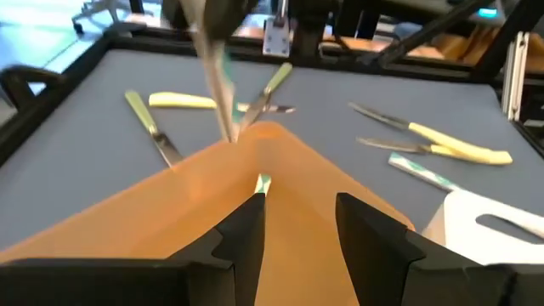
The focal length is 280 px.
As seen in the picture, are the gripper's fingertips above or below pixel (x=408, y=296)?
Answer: above
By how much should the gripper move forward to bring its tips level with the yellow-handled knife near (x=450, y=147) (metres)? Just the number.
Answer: 0.273
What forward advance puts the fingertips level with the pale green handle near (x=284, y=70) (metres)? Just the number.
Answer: 0.429
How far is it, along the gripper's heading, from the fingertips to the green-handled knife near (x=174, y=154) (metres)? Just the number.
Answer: 0.222
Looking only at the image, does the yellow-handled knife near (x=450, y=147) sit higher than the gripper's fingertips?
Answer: yes
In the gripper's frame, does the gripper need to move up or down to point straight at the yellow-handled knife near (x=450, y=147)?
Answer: down
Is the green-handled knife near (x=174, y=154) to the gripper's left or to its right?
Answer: left
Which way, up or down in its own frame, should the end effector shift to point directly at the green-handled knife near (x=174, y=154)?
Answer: down
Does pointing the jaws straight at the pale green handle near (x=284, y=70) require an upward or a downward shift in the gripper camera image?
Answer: up
